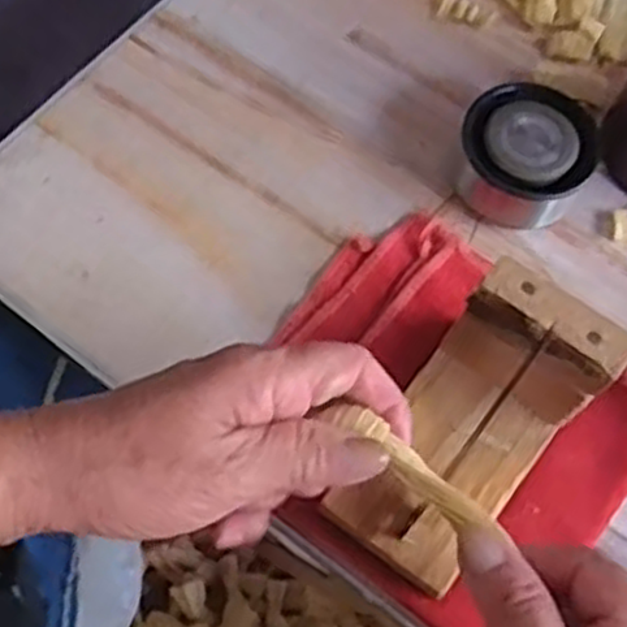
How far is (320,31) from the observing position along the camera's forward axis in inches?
20.26

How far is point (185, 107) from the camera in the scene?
1.582 feet

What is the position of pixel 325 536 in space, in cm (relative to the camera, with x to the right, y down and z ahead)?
(0.5, 9.4, 38.7)

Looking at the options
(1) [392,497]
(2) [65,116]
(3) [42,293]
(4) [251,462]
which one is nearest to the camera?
(4) [251,462]

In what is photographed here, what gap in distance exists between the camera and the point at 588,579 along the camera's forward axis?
0.302 metres

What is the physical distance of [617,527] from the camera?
405 mm

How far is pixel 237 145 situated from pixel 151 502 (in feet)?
0.781

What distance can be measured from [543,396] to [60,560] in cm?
24.7

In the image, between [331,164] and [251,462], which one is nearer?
[251,462]

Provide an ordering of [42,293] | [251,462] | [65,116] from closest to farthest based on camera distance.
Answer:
[251,462]
[42,293]
[65,116]

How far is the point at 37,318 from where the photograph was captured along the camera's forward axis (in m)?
0.418

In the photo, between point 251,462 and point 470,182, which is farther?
point 470,182

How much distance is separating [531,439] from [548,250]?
11.2 cm

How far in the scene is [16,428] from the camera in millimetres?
293

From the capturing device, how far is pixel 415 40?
1.699ft

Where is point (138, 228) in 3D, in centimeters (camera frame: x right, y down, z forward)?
(-8.6, -4.2, 44.9)

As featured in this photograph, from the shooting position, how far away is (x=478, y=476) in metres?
0.387

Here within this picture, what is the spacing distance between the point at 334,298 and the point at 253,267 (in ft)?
0.140

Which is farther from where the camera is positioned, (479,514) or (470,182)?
(470,182)

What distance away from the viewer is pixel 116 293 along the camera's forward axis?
0.432 meters

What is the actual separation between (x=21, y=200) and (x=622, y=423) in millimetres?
299

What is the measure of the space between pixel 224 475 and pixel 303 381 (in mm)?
44

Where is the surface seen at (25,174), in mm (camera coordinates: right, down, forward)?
(-144, -69, 455)
